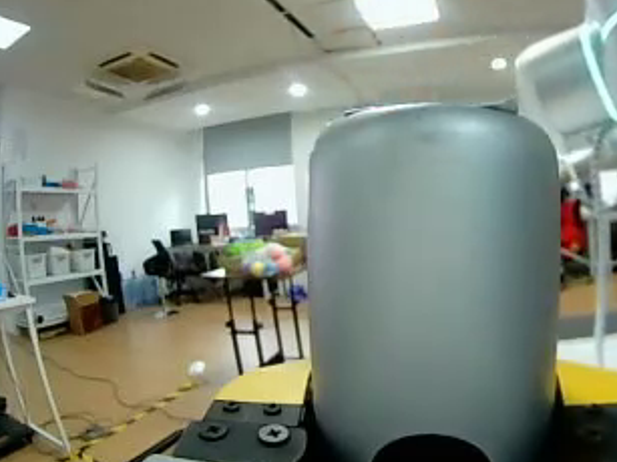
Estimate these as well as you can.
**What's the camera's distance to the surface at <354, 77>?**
That's 450 centimeters.

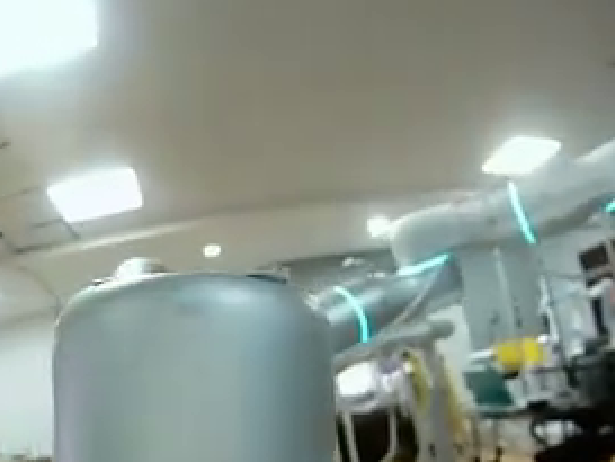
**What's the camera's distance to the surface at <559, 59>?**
That's 275 centimeters.

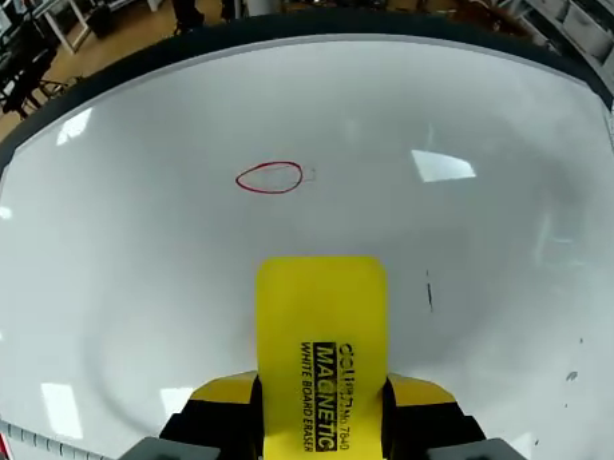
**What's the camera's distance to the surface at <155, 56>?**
That's 23 centimeters.

